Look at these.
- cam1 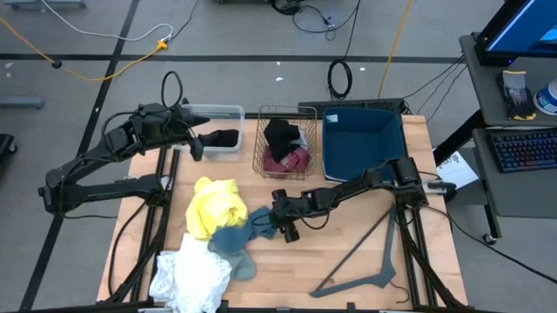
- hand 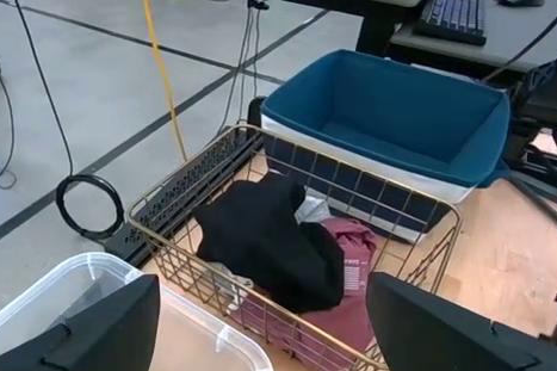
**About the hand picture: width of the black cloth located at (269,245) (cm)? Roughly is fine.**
15 cm

